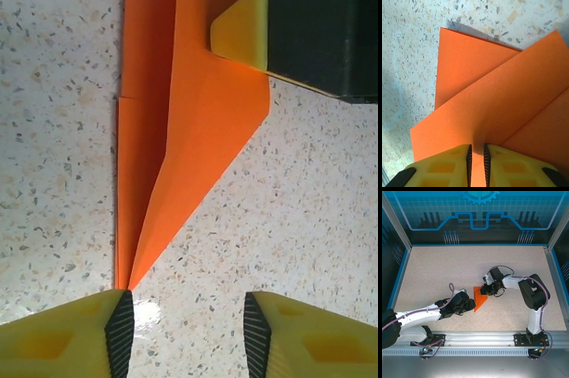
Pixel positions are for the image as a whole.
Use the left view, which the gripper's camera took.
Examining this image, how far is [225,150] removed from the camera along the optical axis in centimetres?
19.3

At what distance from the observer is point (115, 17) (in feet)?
0.51

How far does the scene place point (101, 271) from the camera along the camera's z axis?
15.9cm

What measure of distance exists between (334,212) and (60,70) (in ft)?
0.65

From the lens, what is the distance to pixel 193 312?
0.19 meters

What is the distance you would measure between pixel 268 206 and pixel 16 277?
139mm

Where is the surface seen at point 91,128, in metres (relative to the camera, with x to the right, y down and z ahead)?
(-0.041, -0.026, 0.152)

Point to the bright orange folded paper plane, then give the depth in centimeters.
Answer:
[198, 112], 18.1 centimeters

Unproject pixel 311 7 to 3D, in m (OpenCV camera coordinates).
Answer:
(0.047, -0.070, 0.136)

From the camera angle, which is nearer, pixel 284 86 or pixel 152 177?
pixel 152 177

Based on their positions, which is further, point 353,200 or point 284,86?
point 353,200

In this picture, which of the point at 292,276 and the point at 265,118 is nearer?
the point at 265,118

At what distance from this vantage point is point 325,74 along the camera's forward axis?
5.53 inches

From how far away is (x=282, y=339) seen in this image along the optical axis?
0.07 meters

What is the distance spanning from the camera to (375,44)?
0.14 m

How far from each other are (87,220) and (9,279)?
0.04 meters

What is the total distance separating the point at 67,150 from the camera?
147mm

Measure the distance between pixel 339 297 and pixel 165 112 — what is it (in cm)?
18.8
